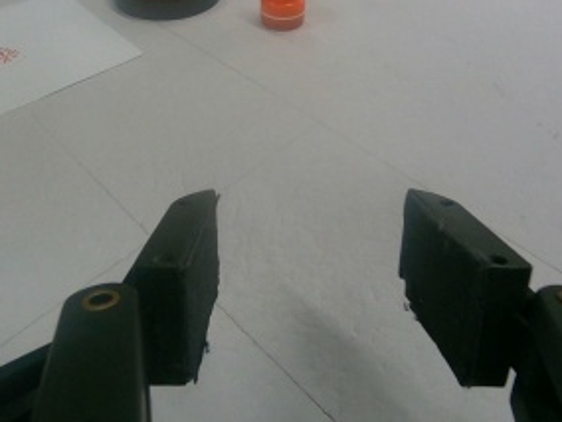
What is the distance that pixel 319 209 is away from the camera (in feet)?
0.551

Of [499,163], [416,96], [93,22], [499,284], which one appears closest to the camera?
[499,284]

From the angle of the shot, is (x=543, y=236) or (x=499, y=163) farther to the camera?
(x=499, y=163)

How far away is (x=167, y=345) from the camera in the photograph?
0.241 feet

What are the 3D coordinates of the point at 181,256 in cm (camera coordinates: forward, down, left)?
(7.3, 0.8, 1.7)

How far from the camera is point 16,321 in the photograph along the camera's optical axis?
5.37 inches

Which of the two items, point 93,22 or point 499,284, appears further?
point 93,22

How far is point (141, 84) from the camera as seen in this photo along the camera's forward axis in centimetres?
21.4

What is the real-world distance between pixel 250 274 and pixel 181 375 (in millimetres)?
75

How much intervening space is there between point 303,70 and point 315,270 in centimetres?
11.9

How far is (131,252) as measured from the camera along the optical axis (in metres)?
0.153

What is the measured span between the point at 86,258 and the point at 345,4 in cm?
21.9

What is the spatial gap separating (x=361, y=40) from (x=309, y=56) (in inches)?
1.37

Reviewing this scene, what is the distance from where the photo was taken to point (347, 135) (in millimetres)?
194

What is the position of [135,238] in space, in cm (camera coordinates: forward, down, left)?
(15.7, 1.0, 5.3)

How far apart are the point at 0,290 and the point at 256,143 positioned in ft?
0.363

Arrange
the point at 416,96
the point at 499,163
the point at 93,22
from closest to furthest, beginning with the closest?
the point at 499,163 → the point at 416,96 → the point at 93,22

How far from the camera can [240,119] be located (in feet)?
0.652

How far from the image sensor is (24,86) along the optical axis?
0.691 feet

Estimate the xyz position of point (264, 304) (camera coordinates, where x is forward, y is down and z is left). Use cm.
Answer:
(14.3, 3.1, 0.6)

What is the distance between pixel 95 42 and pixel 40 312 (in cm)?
16.3

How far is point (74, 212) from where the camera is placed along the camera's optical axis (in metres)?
0.164

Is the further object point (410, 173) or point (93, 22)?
point (93, 22)
